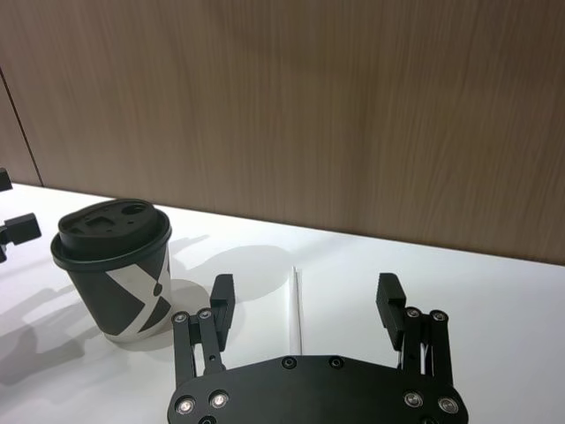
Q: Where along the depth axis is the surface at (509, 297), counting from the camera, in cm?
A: About 33.0 centimeters
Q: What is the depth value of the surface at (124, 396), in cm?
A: About 24.8 centimeters
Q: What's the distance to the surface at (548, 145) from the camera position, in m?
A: About 0.312 meters
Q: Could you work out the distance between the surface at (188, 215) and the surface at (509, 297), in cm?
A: About 38.2 centimeters
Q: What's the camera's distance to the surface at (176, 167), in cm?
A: About 46.7 centimeters
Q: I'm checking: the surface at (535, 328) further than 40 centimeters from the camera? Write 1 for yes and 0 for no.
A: 0
